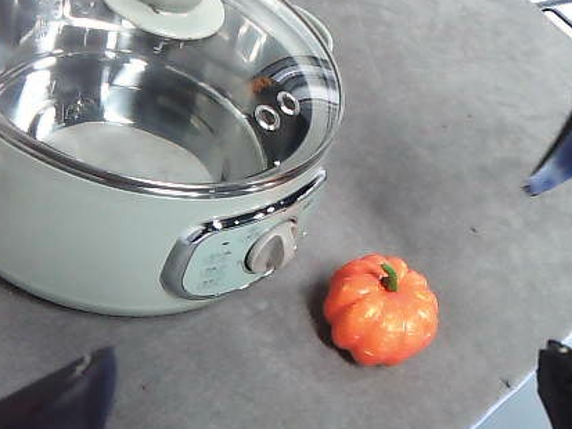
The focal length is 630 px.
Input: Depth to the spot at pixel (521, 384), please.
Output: 485 mm
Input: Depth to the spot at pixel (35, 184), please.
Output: 321 mm
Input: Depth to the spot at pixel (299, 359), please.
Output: 438 mm
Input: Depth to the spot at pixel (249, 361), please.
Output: 425 mm
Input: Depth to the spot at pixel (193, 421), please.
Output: 387 mm
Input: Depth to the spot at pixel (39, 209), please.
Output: 332 mm
